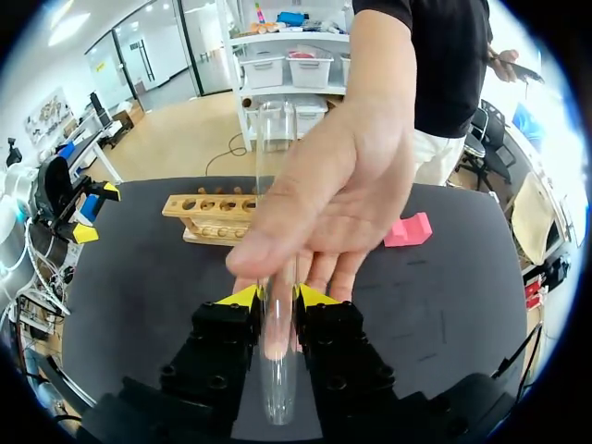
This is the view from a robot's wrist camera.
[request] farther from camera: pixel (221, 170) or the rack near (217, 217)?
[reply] Probably pixel (221, 170).
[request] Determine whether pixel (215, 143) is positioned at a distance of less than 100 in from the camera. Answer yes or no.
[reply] Yes.
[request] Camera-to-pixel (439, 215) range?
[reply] About 12.3 in from the camera.
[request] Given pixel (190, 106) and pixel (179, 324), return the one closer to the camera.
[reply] Closer: pixel (179, 324)
